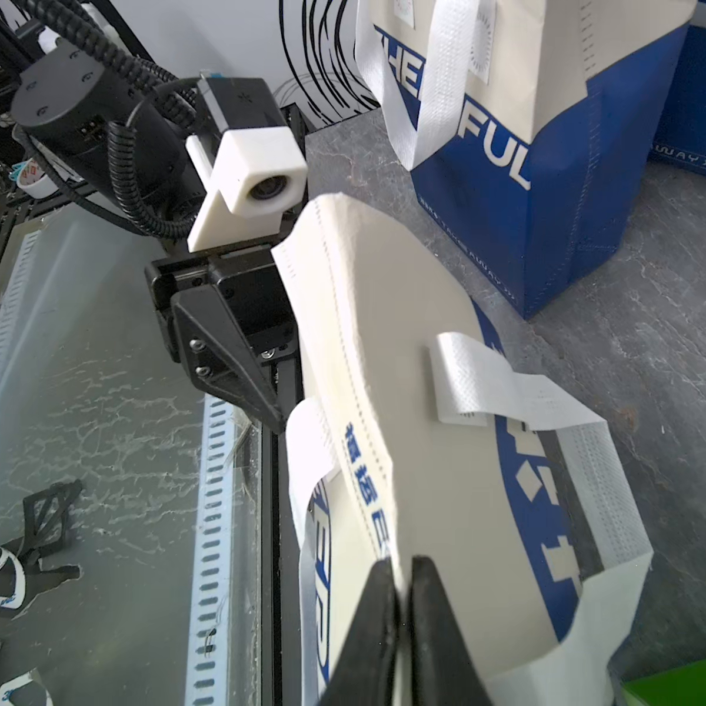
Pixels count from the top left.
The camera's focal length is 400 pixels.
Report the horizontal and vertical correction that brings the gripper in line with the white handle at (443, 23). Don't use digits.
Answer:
nineteen millimetres to the right; one hundred thirty-eight millimetres up
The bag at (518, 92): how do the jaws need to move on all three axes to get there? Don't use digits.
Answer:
fifty-seven millimetres to the right; one hundred nine millimetres up; one hundred seventy-five millimetres forward
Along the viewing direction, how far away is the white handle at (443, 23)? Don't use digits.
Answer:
two hundred three millimetres
